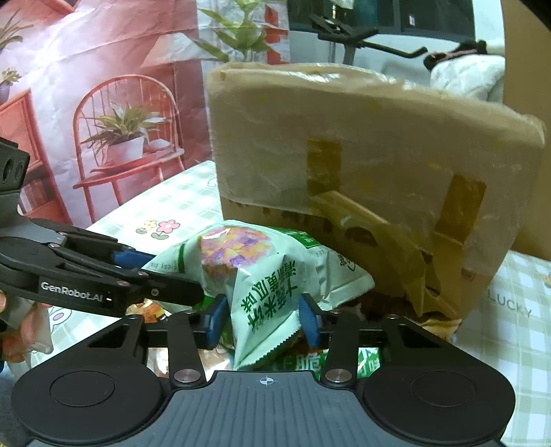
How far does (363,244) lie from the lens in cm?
19.6

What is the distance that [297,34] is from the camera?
1162mm

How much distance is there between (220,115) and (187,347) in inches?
7.77

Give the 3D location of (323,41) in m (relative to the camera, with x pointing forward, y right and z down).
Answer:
(1.234, 0.351, -1.235)

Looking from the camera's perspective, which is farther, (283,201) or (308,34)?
(308,34)

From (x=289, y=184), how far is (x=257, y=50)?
3.139 feet

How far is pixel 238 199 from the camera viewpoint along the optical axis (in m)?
0.25

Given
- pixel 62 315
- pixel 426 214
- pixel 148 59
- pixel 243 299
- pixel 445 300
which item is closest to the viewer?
pixel 243 299

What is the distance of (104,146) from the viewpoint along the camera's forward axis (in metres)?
0.75

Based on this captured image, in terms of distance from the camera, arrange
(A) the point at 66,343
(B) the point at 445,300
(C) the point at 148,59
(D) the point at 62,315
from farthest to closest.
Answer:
1. (C) the point at 148,59
2. (D) the point at 62,315
3. (A) the point at 66,343
4. (B) the point at 445,300

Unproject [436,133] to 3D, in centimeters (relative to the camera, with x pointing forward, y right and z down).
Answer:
(12.1, 10.2, -6.3)

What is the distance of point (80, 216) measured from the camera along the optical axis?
2.648ft

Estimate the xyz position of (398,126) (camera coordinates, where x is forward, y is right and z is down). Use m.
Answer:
(0.133, 0.081, -0.069)

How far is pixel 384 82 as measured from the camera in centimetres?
12.5

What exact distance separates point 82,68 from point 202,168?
633 millimetres

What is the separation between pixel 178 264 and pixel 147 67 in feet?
2.96

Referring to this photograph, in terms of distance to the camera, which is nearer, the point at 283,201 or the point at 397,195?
the point at 397,195

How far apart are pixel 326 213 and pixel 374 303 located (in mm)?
103

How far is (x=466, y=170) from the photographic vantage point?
0.395 feet

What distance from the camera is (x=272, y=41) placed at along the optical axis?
83.5 cm

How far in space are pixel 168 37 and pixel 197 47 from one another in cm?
12.2

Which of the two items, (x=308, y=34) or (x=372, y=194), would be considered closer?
(x=372, y=194)

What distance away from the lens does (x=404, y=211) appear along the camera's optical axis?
0.532ft
